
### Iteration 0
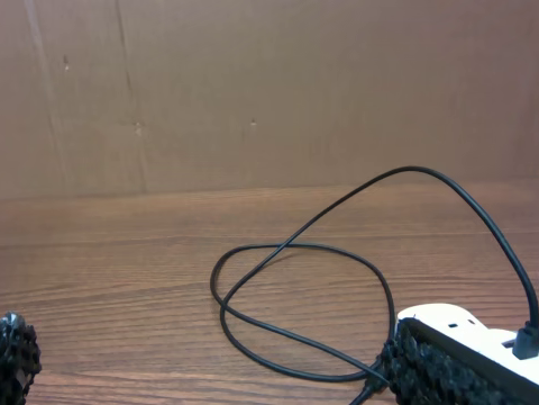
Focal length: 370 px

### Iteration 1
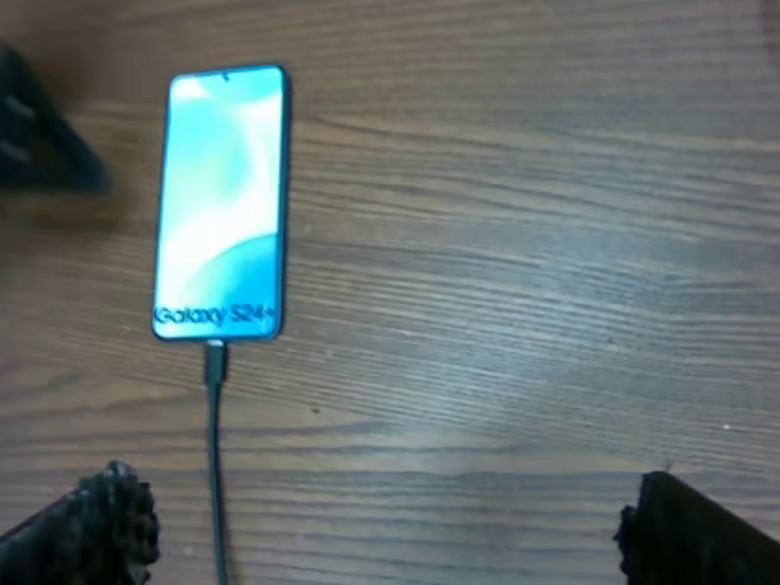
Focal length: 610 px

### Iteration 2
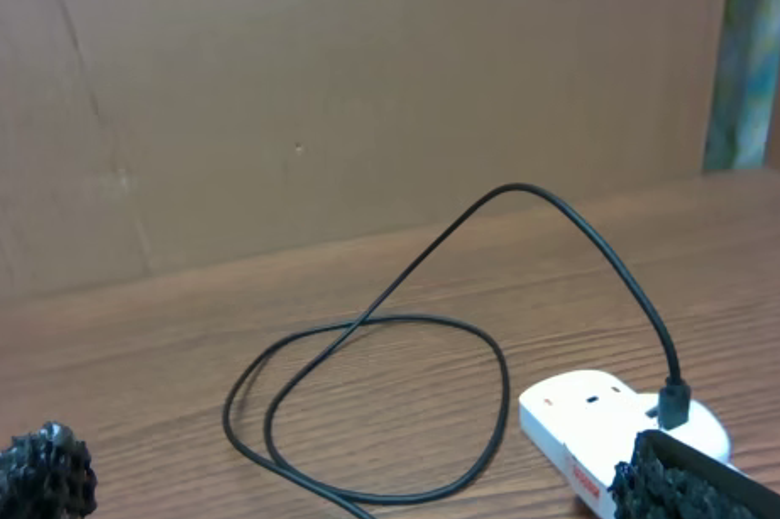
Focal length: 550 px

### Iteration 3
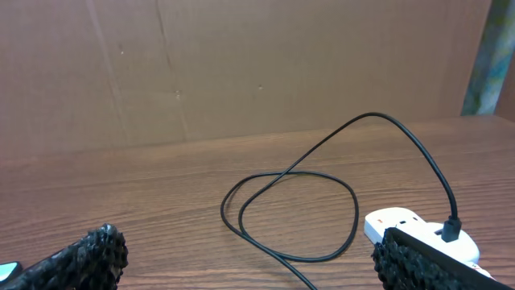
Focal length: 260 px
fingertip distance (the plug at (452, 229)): 22.2 centimetres.
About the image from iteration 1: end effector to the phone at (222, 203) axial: 25.3 centimetres.
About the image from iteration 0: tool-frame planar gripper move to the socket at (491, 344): Right by 18.0 centimetres; down by 11.4 centimetres.
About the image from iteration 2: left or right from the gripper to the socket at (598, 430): Right.
